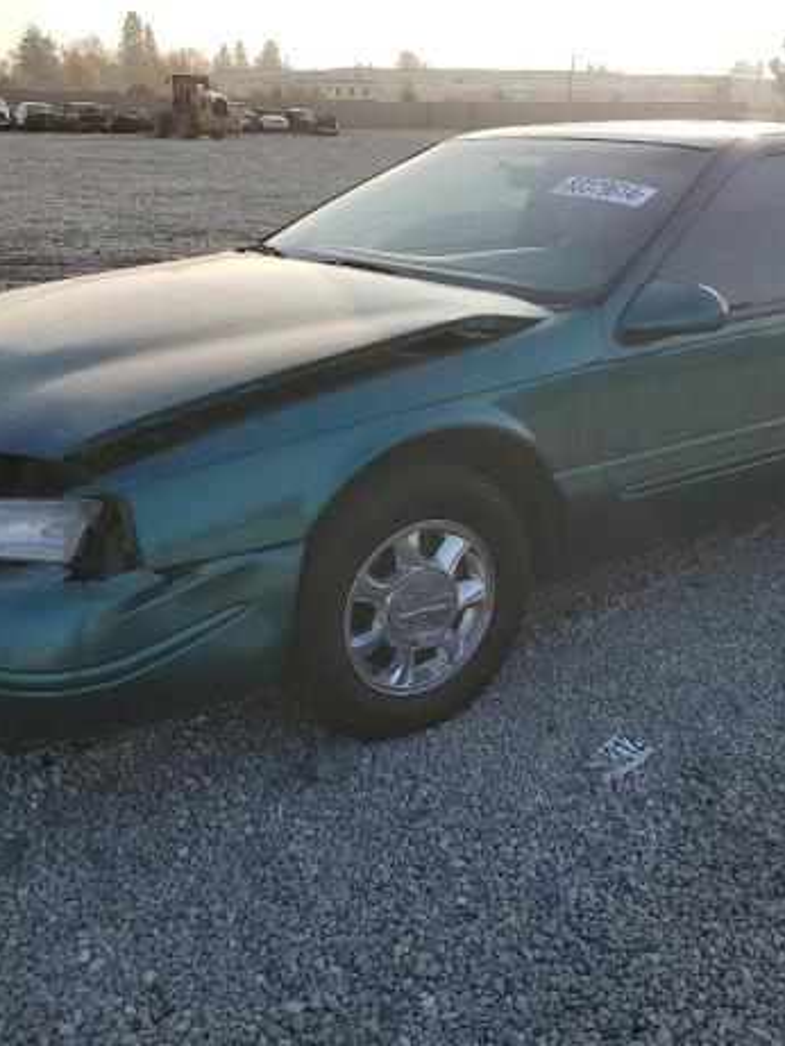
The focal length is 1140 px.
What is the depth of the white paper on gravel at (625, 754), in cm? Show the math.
Edges: (602, 779), (641, 741)
Actual span ~ 14.1 cm
Span in pixels = sqrt((641 - 602)**2 + (779 - 741)**2) = 54 px
Depth = focal length * actual span / span in pixels = 1140 * 14.1 / 54 = 297.7 cm
